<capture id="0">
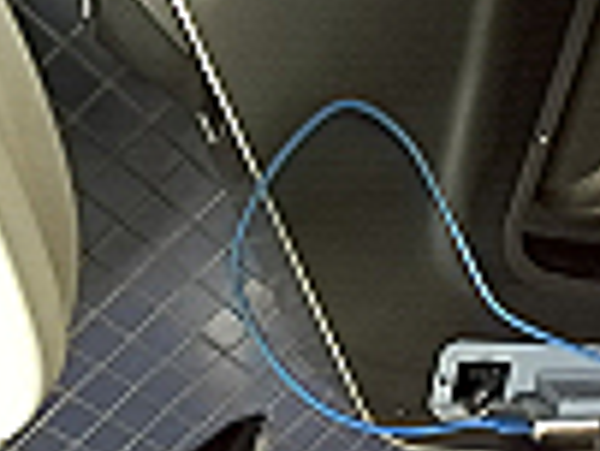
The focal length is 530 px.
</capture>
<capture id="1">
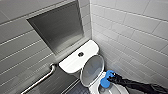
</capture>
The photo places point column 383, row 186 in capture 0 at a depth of 29.3 cm.
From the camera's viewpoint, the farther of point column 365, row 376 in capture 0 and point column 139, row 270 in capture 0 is point column 139, row 270 in capture 0.
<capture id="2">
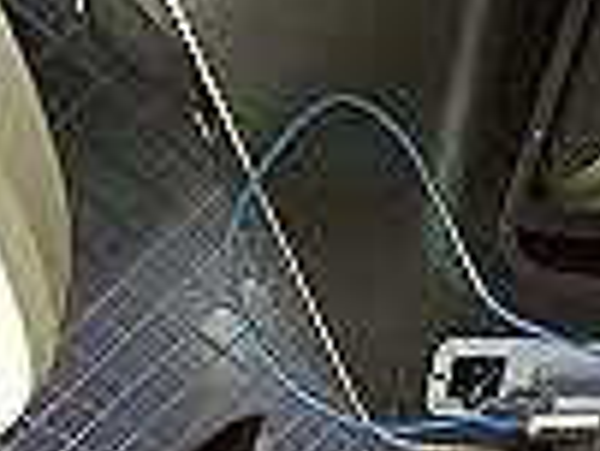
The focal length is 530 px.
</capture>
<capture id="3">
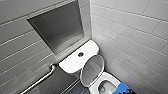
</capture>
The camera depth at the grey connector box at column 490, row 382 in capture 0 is 33.6 cm.
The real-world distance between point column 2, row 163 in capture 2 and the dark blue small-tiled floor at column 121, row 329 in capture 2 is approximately 53.0 cm.
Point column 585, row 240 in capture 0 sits 37.6 cm from the camera.
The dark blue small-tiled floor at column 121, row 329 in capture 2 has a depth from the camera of 64.9 cm.
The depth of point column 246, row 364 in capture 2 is 70.0 cm.
